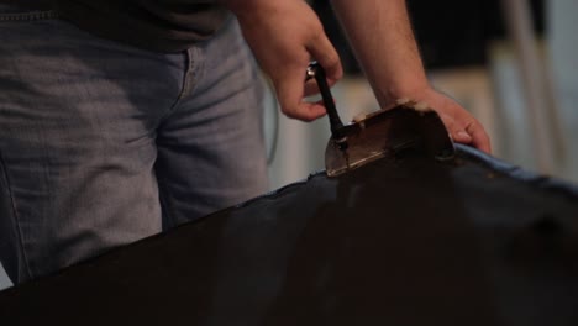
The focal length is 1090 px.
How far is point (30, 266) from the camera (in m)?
1.29
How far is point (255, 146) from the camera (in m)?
1.51
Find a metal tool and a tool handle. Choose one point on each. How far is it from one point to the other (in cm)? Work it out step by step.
Metal tool: at (379, 132), depth ≈ 124.9 cm
Tool handle: at (326, 99), depth ≈ 127.9 cm
Difference in the image plane ≈ 7.2 cm
Depth difference = 127.9 − 124.9 = 3.0 cm
Total distance = √(difference in the image plane² + depth difference²) = √(7.2² + 3.0²) = 7.8 cm
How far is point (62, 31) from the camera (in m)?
1.27
